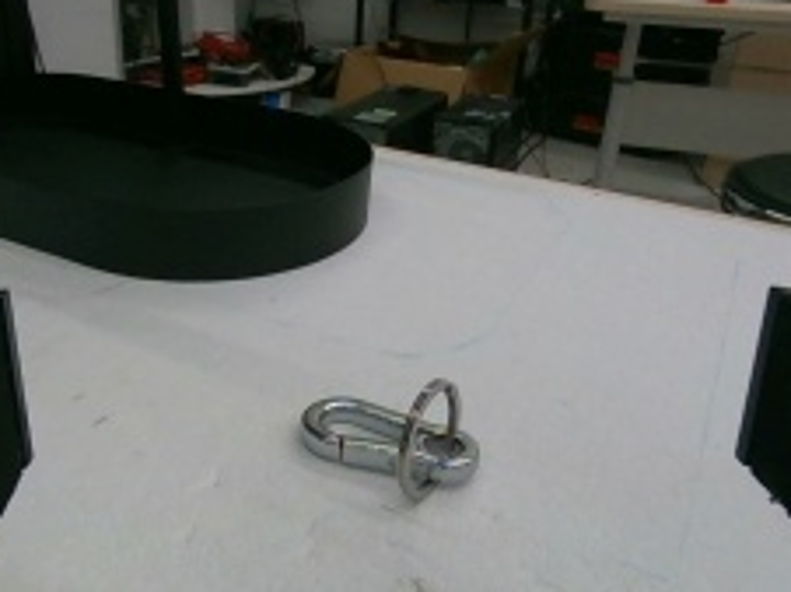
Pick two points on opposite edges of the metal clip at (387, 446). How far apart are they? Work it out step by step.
Physical span ≈ 3.8 cm
Endpoints: (323, 457), (465, 433)
Apparent span = √((465 − 323)² + (457 − 433)²) = 144 px
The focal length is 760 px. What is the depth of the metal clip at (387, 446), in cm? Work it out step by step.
Depth = focal length × physical span / apparent span = 760 × 3.8 / 144 = 20.1 cm
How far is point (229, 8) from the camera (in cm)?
317.0
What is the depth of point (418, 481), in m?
0.193
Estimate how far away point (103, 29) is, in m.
2.456
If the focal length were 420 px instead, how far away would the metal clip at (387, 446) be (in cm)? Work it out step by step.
Depth = focal length × physical span / apparent span = 420 × 3.8 / 144 = 11.1 cm
